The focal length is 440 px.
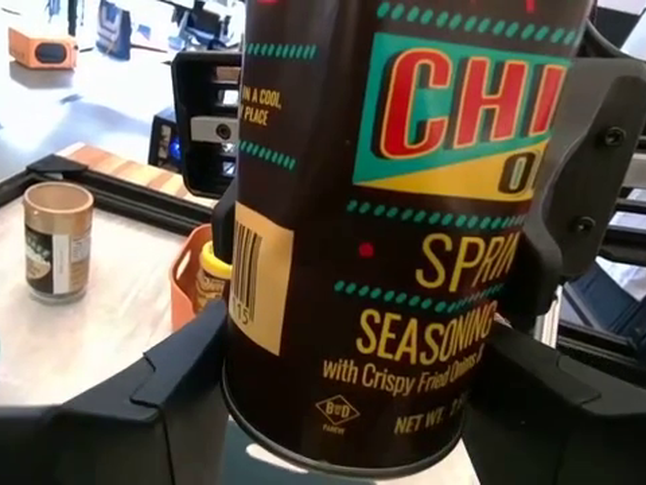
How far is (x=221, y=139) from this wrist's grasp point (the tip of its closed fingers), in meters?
0.10

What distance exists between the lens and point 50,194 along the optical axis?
1.316 ft

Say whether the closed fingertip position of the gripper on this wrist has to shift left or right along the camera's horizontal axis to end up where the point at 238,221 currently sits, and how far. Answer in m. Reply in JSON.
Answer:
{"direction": "left", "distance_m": 0.017}

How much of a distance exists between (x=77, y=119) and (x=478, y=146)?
341.5 cm

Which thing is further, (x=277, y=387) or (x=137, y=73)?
(x=137, y=73)

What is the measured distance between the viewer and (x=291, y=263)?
6.8 cm

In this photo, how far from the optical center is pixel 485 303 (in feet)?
0.24

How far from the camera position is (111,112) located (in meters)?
3.18

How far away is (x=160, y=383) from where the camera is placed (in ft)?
0.21

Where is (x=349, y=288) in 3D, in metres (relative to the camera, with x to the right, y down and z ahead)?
(0.004, 0.007, 0.066)

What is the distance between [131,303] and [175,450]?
0.45m

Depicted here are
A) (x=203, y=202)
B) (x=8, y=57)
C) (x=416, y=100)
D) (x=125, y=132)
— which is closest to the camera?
(x=416, y=100)

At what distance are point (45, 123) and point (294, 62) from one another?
129.14 inches

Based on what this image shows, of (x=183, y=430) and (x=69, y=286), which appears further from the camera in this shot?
(x=69, y=286)

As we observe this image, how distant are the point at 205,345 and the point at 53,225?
37.8 cm

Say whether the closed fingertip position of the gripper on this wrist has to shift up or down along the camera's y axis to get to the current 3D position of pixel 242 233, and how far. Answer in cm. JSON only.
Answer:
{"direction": "up", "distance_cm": 2.2}

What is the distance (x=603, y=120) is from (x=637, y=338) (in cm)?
77.7

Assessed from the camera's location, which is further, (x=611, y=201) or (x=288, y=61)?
(x=611, y=201)

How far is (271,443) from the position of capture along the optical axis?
0.252ft

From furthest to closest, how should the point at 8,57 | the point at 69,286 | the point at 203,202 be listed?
the point at 8,57
the point at 203,202
the point at 69,286

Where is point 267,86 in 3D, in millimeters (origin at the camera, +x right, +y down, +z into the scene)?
(-8, -23, 65)

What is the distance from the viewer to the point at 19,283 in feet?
1.42

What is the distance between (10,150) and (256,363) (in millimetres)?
2856

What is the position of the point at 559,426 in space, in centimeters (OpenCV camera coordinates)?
(3.3, 2.6, 6.3)

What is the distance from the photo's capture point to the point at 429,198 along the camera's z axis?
0.202ft

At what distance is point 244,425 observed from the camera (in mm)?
81

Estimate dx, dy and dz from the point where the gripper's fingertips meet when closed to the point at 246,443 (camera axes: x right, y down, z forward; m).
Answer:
(-0.056, 0.120, 0.188)
